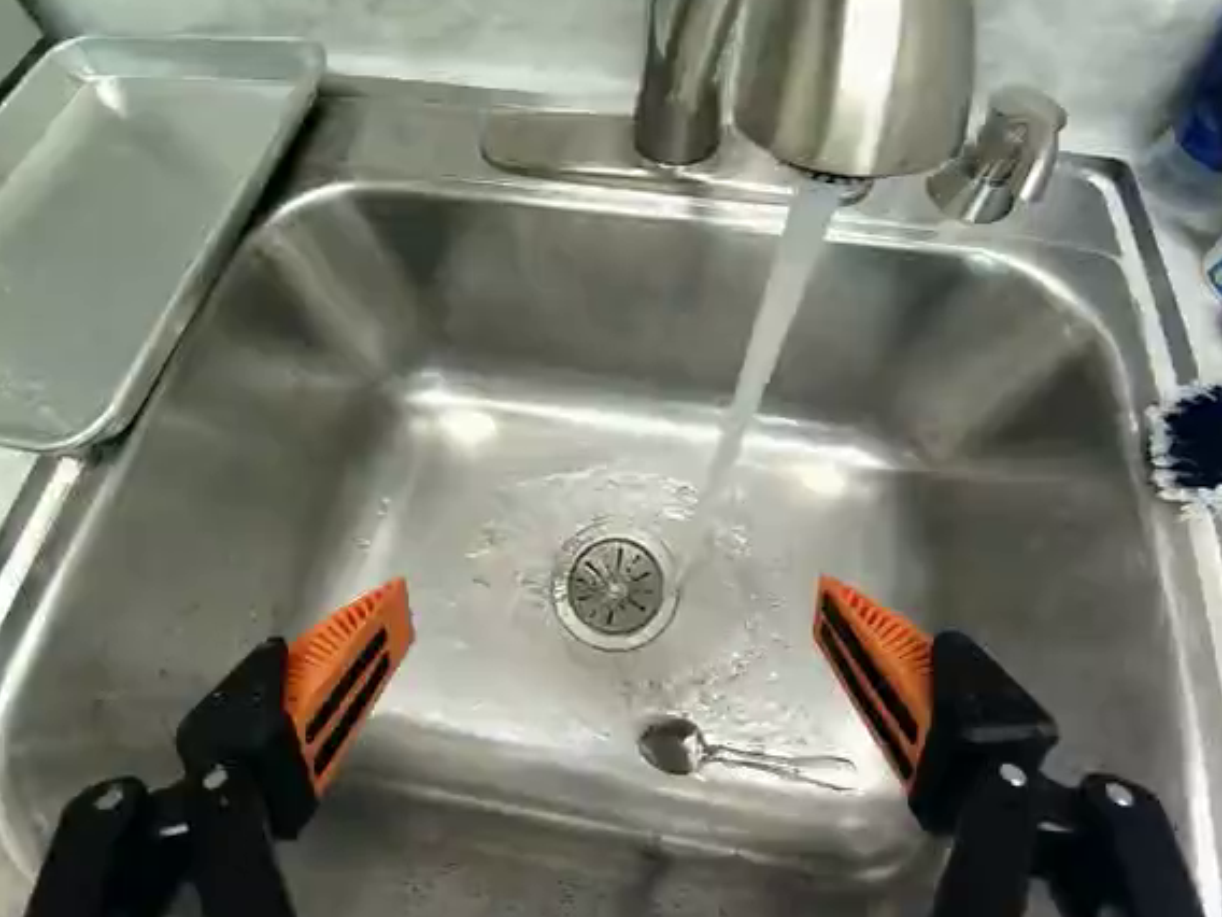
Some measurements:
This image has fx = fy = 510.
How wide does the drain at column 616, row 601 measure? In centimeters, please. No need to be exact. Don't use digits. Answer: ten centimetres
Judging from the image, how far is the spoon at column 672, row 743 from the tray at column 65, row 248? In centimeters, please. No need to be exact. Don't use digits. Answer: fifty-four centimetres
